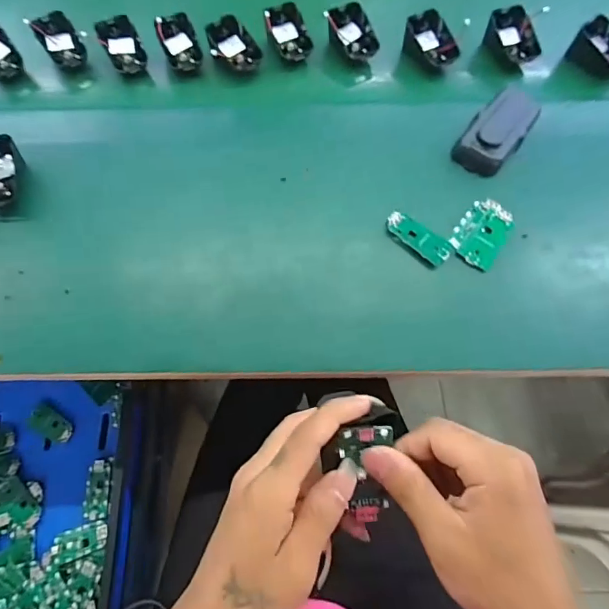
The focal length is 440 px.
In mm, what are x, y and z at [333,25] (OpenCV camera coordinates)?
(31, -326, 498)

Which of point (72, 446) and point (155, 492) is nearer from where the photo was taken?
point (72, 446)

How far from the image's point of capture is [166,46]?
0.485 meters

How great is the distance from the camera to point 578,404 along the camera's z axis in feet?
3.676

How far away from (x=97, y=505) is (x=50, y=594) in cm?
9.2

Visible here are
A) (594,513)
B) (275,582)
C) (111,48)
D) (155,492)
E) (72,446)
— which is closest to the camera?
(275,582)

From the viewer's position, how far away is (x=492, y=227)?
1.437ft

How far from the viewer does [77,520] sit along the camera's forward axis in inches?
20.55

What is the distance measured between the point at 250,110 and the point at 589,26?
1.311 feet

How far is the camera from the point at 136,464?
531mm

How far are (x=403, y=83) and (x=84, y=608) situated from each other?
0.688m

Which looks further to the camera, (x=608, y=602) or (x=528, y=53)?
(x=608, y=602)

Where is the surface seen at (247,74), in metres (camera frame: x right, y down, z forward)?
(-0.073, -0.284, 0.521)

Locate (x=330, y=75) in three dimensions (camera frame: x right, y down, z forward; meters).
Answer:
(0.030, -0.280, 0.525)

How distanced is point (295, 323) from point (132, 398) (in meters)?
0.231

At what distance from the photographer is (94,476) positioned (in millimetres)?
542

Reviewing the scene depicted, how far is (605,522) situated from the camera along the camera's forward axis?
2.902 feet

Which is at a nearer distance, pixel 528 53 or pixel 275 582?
pixel 275 582

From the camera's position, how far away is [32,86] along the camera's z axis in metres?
0.505

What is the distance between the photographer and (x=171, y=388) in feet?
2.237

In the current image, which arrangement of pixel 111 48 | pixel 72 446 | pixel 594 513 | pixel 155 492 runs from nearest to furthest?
pixel 111 48 < pixel 72 446 < pixel 155 492 < pixel 594 513

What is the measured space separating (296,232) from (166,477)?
403 millimetres

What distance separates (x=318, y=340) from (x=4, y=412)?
427mm
